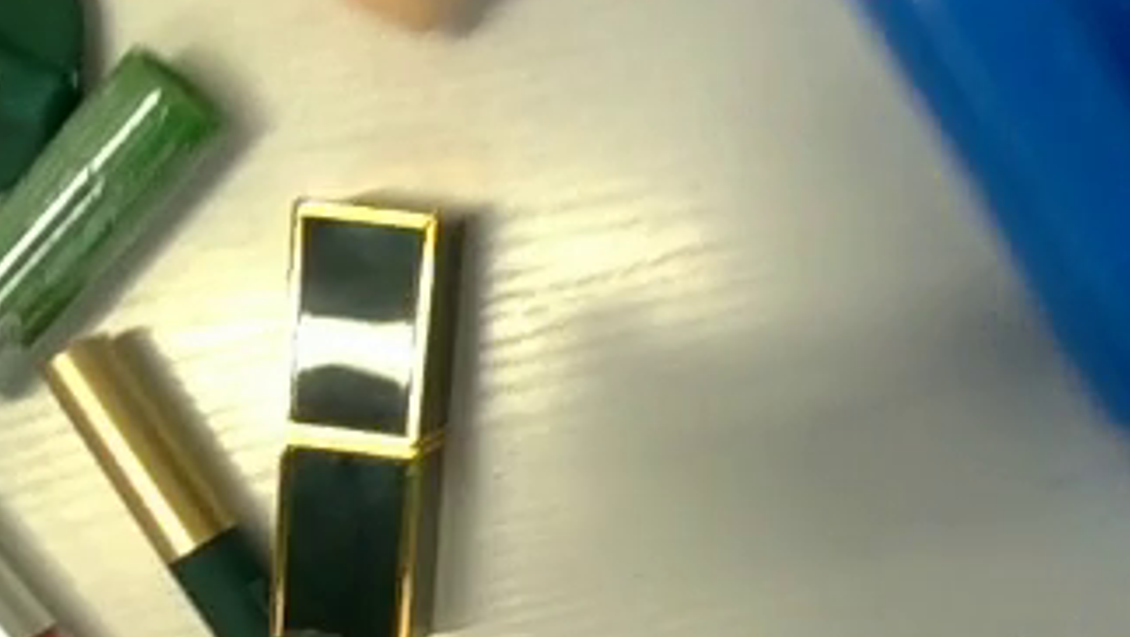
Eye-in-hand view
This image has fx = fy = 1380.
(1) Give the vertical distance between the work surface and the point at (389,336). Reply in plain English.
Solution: The point at (389,336) is 2.1 cm above the work surface.
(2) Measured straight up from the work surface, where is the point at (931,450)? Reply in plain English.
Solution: Relative to the work surface, the height of the point at (931,450) is 0.0 cm.
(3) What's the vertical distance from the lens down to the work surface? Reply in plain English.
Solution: The camera is 23.2 cm above the work surface.
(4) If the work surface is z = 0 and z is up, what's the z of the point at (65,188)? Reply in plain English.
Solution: The point at (65,188) is 1.6 cm above the work surface.
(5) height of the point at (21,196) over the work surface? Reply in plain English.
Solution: The point at (21,196) is 1.5 cm above the work surface.
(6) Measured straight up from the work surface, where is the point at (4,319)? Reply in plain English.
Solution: Measured up from the work surface, the point at (4,319) is at 1.6 cm.
